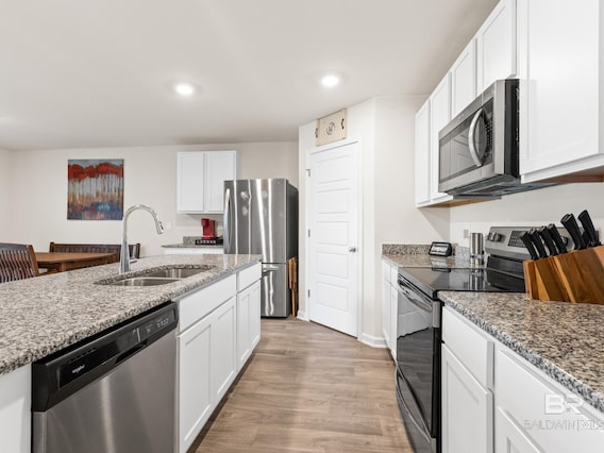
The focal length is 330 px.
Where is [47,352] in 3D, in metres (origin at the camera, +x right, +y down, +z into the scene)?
(-0.58, 0.29, 0.73)

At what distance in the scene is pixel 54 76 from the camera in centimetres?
275

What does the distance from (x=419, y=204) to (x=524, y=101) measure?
5.71ft

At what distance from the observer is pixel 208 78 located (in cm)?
284

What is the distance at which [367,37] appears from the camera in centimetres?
225

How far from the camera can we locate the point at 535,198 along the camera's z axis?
72.6 inches

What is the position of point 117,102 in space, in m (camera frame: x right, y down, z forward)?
(-1.93, -1.29, 3.37)

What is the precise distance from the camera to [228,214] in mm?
4225

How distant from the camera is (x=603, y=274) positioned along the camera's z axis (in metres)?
1.13

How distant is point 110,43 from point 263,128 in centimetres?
219

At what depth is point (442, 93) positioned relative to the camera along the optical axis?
2344mm

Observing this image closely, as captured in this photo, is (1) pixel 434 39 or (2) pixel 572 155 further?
(1) pixel 434 39

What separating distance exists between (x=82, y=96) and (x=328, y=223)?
2824mm

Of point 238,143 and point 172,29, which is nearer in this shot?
point 172,29

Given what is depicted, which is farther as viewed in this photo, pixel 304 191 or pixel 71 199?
pixel 71 199

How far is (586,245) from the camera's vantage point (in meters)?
1.18

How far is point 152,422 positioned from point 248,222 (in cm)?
307

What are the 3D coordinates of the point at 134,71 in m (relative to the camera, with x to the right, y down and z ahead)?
(-1.40, -1.29, 2.70)

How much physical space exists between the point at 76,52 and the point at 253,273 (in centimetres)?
214

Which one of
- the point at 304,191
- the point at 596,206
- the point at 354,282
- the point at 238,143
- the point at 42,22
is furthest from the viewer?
the point at 238,143

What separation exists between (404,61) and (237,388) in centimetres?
274

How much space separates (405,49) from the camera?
2403mm

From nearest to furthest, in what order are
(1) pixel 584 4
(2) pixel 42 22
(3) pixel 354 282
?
(1) pixel 584 4, (2) pixel 42 22, (3) pixel 354 282
